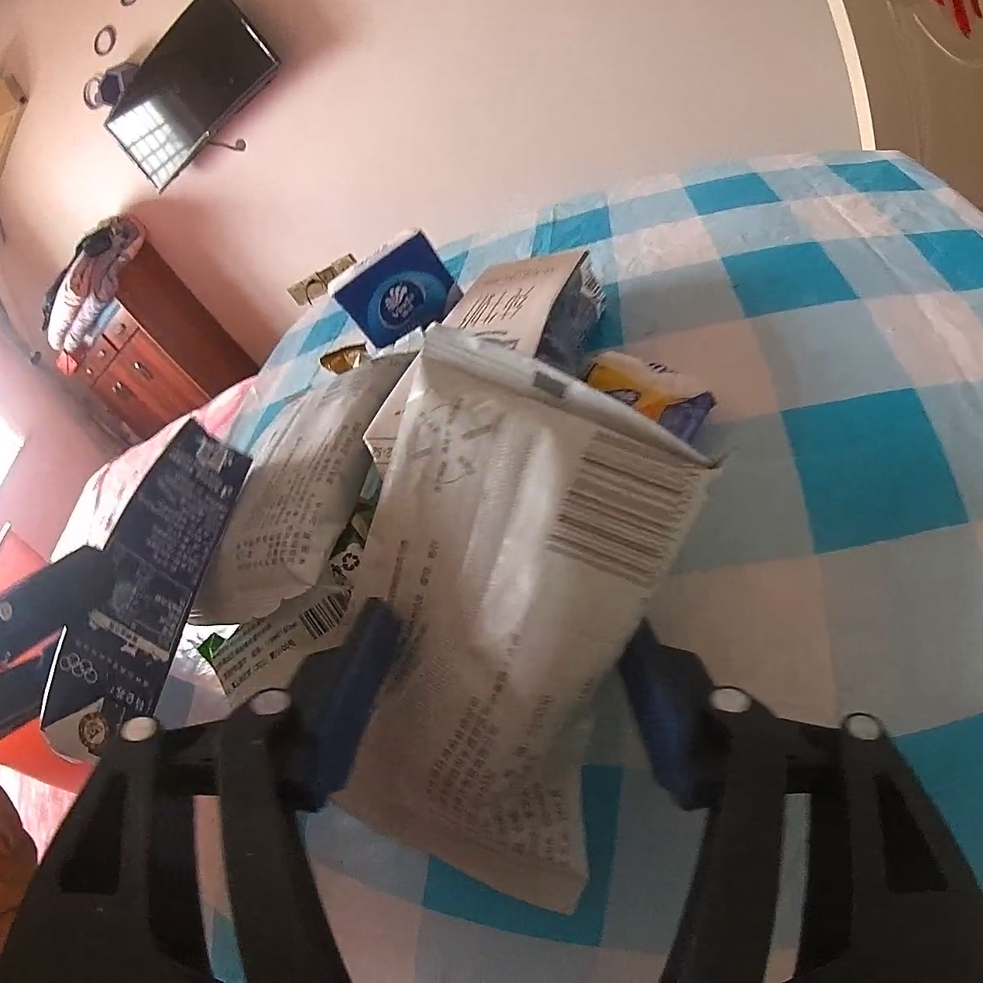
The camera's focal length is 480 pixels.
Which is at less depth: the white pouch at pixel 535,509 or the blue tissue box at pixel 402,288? the white pouch
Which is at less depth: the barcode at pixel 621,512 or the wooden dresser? the barcode
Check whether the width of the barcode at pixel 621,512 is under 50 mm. yep
